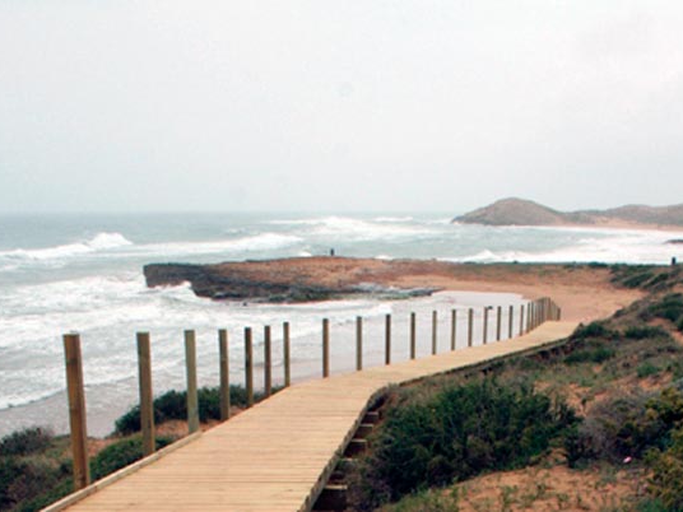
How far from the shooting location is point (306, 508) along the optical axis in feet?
16.2

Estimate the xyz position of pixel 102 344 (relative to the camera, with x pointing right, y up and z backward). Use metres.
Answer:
(-7.67, -2.86, -19.76)

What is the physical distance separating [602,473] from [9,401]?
13.2 meters

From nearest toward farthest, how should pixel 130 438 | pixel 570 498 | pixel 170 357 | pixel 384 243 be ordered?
pixel 570 498
pixel 130 438
pixel 170 357
pixel 384 243

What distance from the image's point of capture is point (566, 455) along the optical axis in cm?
583

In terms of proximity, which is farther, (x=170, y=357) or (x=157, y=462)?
(x=170, y=357)

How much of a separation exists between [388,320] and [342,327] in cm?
961

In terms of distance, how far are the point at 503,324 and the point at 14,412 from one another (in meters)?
15.6

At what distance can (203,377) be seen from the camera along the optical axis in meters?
14.7

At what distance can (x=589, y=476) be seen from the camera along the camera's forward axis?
5.29 meters

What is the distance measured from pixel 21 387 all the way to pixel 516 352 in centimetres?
1188

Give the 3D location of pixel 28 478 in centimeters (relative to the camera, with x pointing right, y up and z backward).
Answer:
(-429, -306, -851)

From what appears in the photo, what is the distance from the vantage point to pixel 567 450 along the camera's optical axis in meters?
5.89

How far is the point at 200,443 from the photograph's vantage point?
6.60 m

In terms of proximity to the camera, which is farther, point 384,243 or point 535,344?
point 384,243

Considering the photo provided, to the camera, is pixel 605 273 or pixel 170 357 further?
pixel 605 273

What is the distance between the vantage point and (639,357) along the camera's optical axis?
10324mm

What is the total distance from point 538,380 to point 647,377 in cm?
160

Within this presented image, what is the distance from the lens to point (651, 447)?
17.5ft

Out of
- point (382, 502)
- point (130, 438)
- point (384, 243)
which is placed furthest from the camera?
point (384, 243)

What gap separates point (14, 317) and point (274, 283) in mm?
13693

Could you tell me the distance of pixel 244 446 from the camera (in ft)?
21.0

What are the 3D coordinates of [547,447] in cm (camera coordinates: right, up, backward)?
(214, -200, -609)
